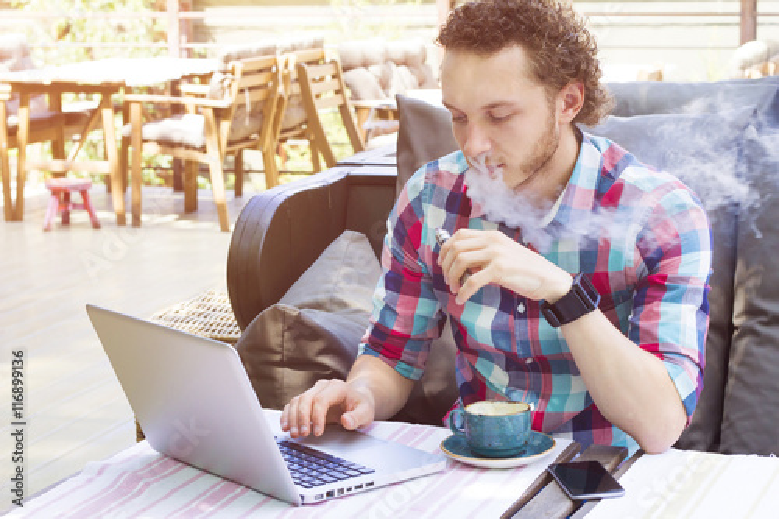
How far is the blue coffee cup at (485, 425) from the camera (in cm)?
225.0
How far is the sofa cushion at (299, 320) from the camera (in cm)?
302.4
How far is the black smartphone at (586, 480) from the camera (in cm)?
216.3
